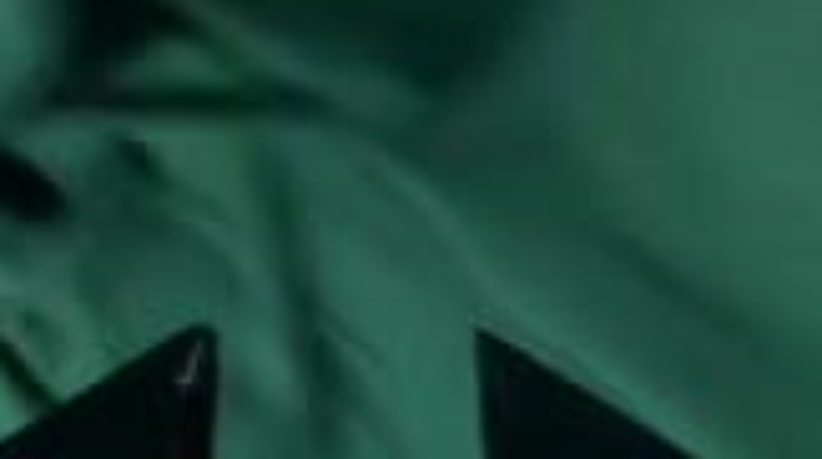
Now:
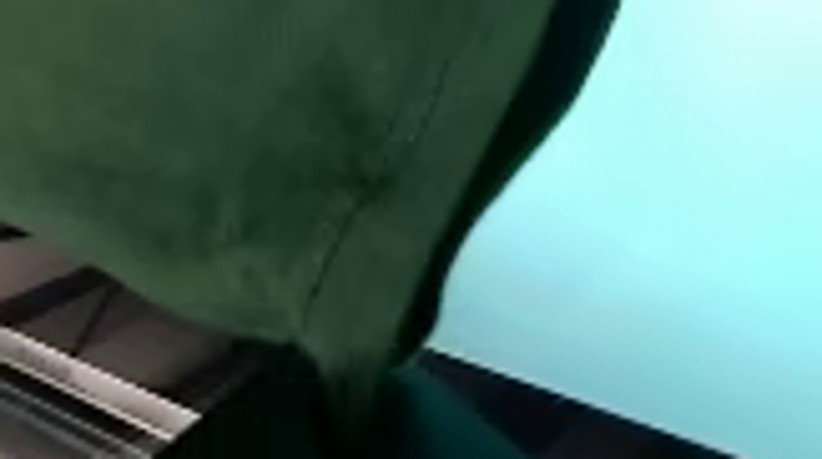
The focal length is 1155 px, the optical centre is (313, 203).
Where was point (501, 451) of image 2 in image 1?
on the gripper
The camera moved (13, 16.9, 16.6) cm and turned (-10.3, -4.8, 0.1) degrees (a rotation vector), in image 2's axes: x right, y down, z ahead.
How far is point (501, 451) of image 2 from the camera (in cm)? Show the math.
In image 1: it moves with the camera, so can't triangulate
Depth by eye ≈ 15.2 cm
